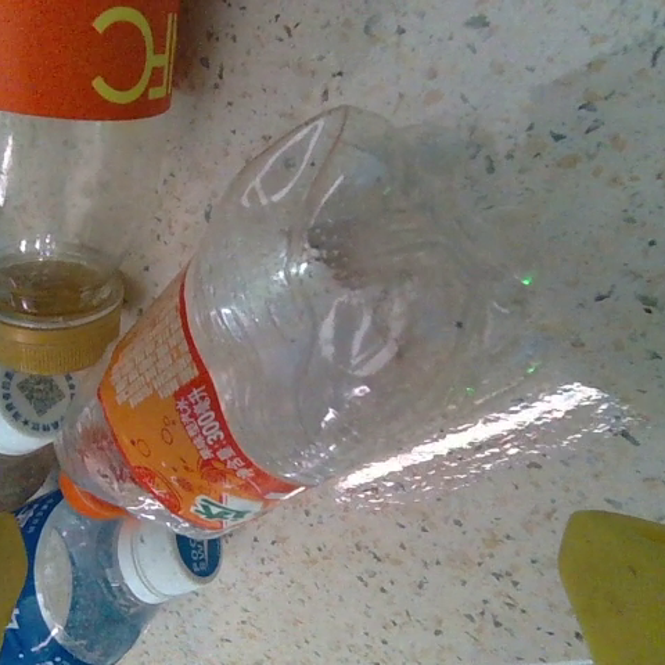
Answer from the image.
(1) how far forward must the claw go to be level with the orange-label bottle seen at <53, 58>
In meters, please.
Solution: The orange-label bottle seen at <53, 58> lies ahead of the gripper tips, along the gripper axis, by 0.040 meters.
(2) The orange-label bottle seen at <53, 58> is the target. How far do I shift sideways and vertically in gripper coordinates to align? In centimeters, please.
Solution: The alignment correction needed for the orange-label bottle seen at <53, 58> in the tool frame is 4.2 centimeters to the left and 7.4 centimeters up.
